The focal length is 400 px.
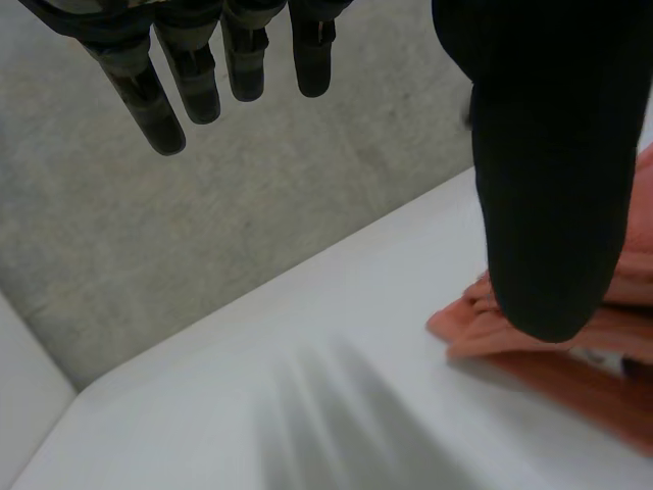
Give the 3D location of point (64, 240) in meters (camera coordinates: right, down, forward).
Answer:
(-0.393, -0.012, 0.594)

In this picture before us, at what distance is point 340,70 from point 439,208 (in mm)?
283

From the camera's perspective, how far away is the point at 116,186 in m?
0.602

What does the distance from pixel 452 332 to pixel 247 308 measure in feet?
1.204

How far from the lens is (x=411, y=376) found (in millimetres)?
274

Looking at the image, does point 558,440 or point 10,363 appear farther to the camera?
point 10,363

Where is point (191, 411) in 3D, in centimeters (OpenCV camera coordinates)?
(-12.9, 15.5, 37.8)

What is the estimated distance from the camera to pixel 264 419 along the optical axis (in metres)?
0.310

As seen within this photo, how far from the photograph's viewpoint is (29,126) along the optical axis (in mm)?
564

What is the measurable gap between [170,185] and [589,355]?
1.909 feet

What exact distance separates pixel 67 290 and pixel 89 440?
0.263 metres

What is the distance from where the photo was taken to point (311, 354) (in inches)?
14.45

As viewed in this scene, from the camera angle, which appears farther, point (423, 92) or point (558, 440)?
point (423, 92)

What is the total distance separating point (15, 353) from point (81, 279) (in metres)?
0.127

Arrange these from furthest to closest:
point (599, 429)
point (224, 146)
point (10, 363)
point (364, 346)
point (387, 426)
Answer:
point (224, 146)
point (10, 363)
point (364, 346)
point (387, 426)
point (599, 429)

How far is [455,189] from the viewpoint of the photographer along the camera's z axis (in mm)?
660

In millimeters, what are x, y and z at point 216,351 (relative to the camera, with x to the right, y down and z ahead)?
(-136, 127, 490)

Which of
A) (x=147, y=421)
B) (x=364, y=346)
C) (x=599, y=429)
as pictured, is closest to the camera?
(x=599, y=429)

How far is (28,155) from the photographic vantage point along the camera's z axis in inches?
22.36

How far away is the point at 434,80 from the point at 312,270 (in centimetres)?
40.3

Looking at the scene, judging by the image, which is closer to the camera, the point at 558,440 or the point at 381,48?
the point at 558,440

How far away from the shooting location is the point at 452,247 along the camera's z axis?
440 mm

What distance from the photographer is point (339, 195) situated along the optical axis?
2.265 feet
